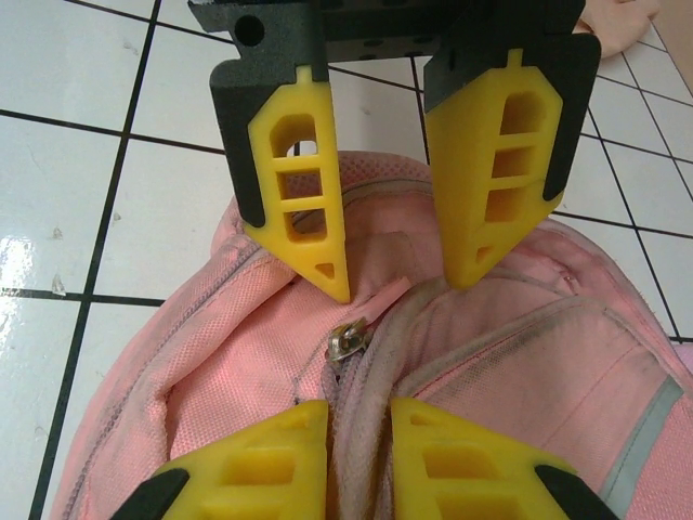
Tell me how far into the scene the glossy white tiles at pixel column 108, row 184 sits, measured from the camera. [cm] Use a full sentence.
The depth of the glossy white tiles at pixel column 108, row 184 is 22.6 centimeters.
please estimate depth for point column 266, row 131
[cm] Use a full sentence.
Point column 266, row 131 is at a depth of 9.8 centimeters.
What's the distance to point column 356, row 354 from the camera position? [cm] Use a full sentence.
Point column 356, row 354 is at a depth of 10.2 centimeters.
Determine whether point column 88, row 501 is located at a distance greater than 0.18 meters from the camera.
No.
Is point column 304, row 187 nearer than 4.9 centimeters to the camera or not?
No.
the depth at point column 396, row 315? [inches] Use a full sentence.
In camera coordinates, point column 396, row 315 has a depth of 4.6 inches.
